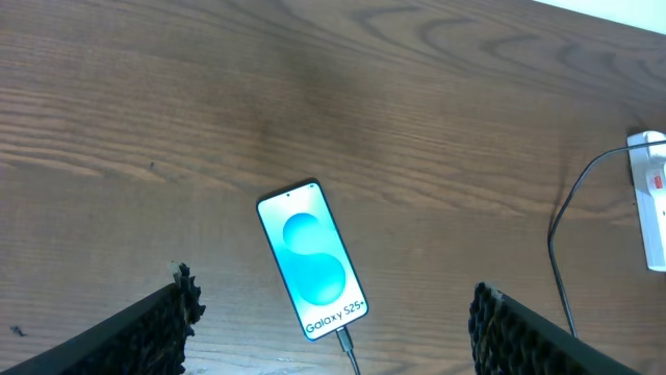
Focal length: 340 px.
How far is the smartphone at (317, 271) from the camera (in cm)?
36.7
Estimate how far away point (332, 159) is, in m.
0.40
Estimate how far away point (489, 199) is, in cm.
44.4
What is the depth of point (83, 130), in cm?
34.8
